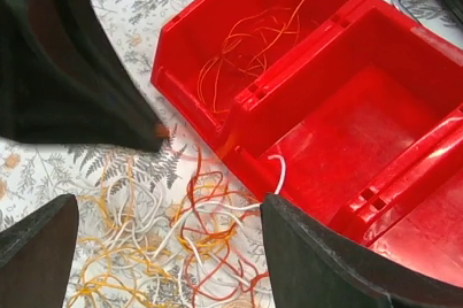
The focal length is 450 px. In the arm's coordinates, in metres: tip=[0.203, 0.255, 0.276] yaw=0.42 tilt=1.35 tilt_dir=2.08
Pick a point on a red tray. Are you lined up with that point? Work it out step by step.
Red tray: pixel (387, 123)
Spot straight below the gripper: (286, 305)
Offset right in the picture: about 0.104 m
Offset up in the picture: about 0.146 m
Picture right, in the arm's axes = (cos(yaw), sin(yaw)) = (cos(0.42), sin(0.42)) = (0.913, 0.408)
Picture up, in the arm's axes = (-sin(yaw), cos(yaw)) = (-0.408, 0.913)
Move = offset right * picture right + offset up * picture up = 0.104 * (0.913, 0.408) + 0.146 * (-0.408, 0.913) = (0.035, 0.176) m
New position = tip + move = (0.203, 0.255) + (0.035, 0.176) = (0.238, 0.431) m
Distance to move = sqrt(0.035^2 + 0.176^2) = 0.179 m
Lined up (within 0.02 m)? 0.179 >= 0.02, so no
